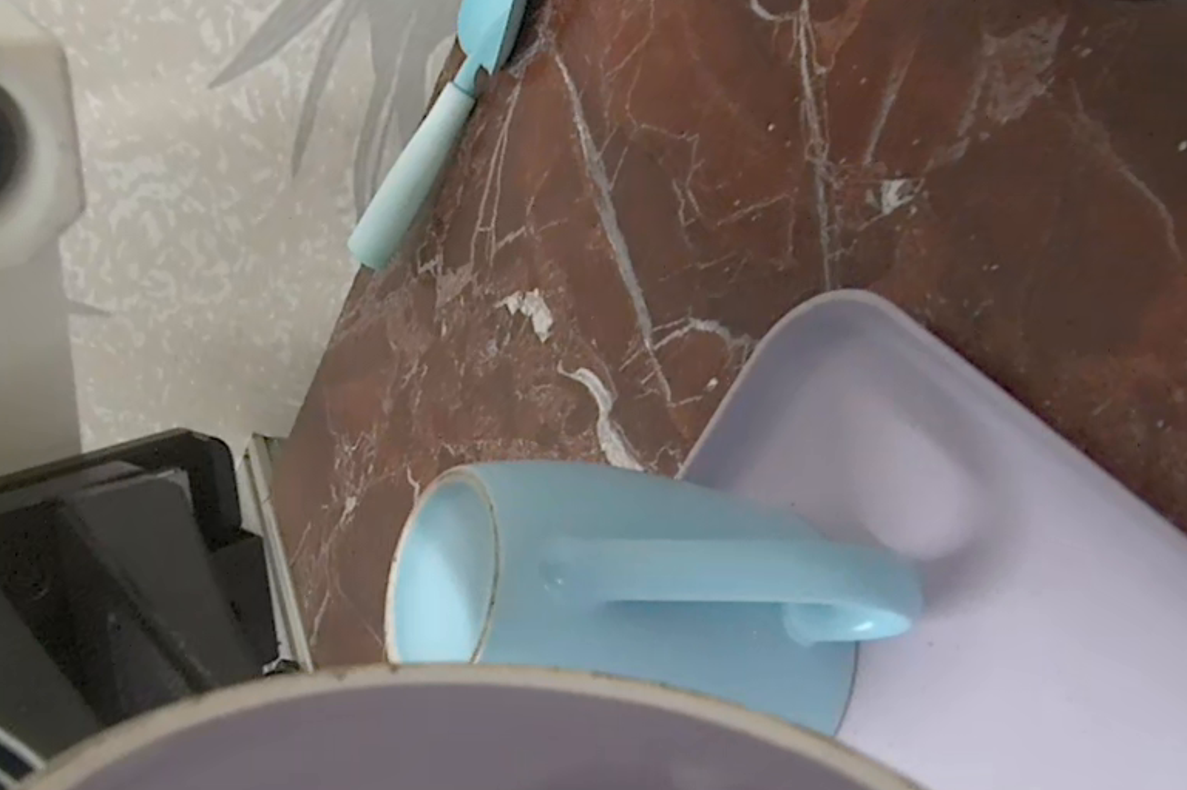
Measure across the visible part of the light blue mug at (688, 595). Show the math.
True size ~ 12.7 cm
Endpoints: (400, 546), (904, 632)
Size in the image = sqrt((904 - 400)**2 + (632 - 546)**2) = 511 px
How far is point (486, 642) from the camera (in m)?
0.238
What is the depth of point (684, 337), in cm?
36.9
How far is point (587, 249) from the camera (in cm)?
43.7
